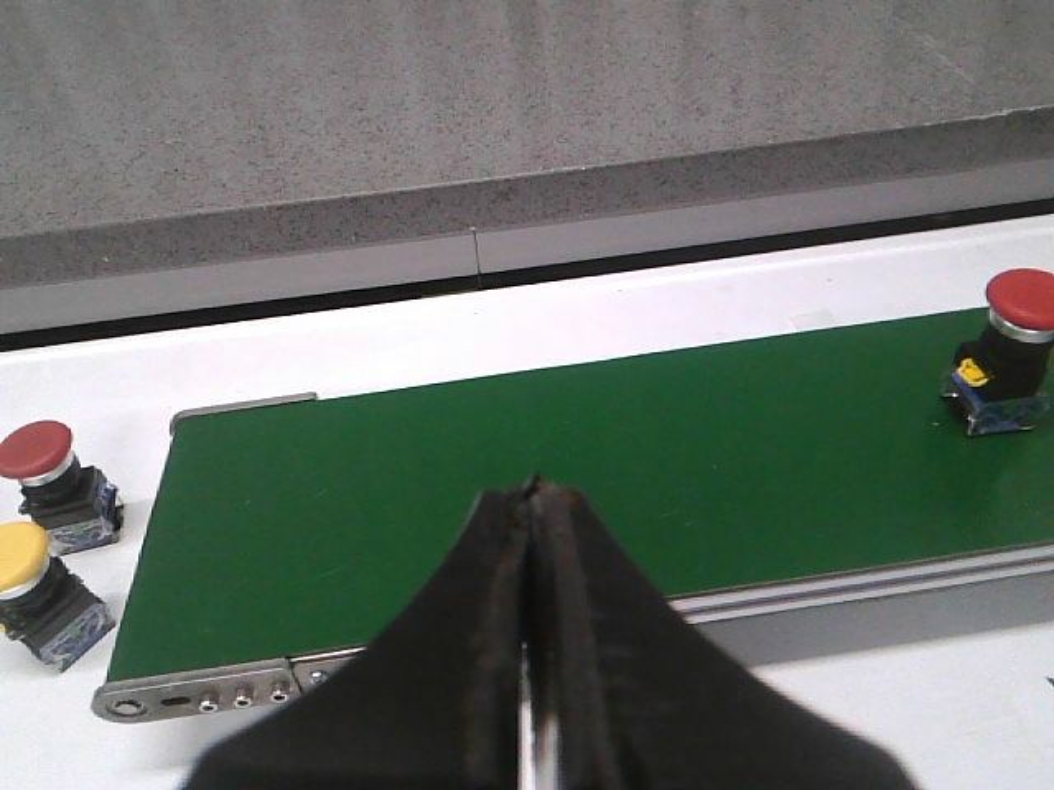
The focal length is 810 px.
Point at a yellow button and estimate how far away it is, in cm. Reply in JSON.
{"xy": [23, 539], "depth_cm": 37.5}
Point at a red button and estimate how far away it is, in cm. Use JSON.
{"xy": [35, 451], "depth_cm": 41.6}
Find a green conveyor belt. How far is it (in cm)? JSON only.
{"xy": [796, 456], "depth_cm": 38.6}
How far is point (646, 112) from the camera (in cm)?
59.6
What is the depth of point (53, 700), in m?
0.395
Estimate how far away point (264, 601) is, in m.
0.351
